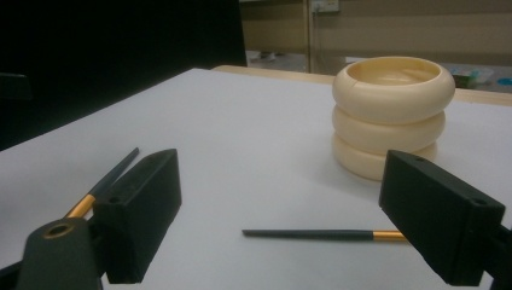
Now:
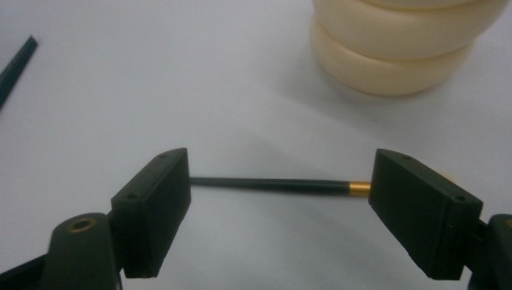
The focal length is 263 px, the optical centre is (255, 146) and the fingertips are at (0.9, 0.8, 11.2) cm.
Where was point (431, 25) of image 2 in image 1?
[406, 133]
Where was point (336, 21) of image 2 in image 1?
[349, 132]
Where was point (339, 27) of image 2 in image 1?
[351, 135]
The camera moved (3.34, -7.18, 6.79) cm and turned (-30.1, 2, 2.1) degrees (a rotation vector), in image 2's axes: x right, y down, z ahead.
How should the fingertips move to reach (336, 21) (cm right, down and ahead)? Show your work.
In image 1: (349, 132)
Lens distortion: small
With the camera's turn undone = (349, 132) rotated by (30.1, -2, -2.1) degrees = (352, -29)
Parallax in y = -29 − 21 = -50 px
Pixels from centre = -29 − 146 = -175 px
Depth = (focal length × move down − pixels from centre × move ahead) ÷ parallax = (263 × (-7.18) − (-175) × 6.79) ÷ (-50) = (-1888.34 − (-1188.25)) ÷ (-50) = -700.09 ÷ (-50) = 14.0 cm
Right of the camera = (x − centre x) × depth ÷ focal length = (336 − 255) × 14.0 ÷ 263 = 4.3 cm
Down from the camera = (y − centre y) × depth ÷ focal length = (21 − 146) × 14.0 ÷ 263 = -6.7 cm
From the fingertips = (right, down, depth) − fingertips = (4.3, -6.7, 14.0) − (0.9, 0.8, 11.2) = (3.4, -7.5, 2.8) cm
Between the fingers? no
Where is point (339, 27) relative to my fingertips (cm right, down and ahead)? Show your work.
In image 1: (351, 135)
Lens distortion: small
With the camera's turn undone = (351, 135) rotated by (30.1, -2, -2.1) degrees = (354, -25)
Parallax in y = -25 − 27 = -52 px
Pixels from centre = -25 − 146 = -171 px
Depth = (focal length × move down − pixels from centre × move ahead) ÷ parallax = (263 × (-7.18) − (-171) × 6.79) ÷ (-52) = (-1888.34 − (-1161.09)) ÷ (-52) = -727.25 ÷ (-52) = 14.0 cm
Right of the camera = (x − centre x) × depth ÷ focal length = (339 − 255) × 14.0 ÷ 263 = 4.5 cm
Down from the camera = (y − centre y) × depth ÷ focal length = (27 − 146) × 14.0 ÷ 263 = -6.3 cm
From the fingertips = (right, down, depth) − fingertips = (4.5, -6.3, 14.0) − (0.9, 0.8, 11.2) = (3.6, -7.1, 2.8) cm
Between the fingers? no
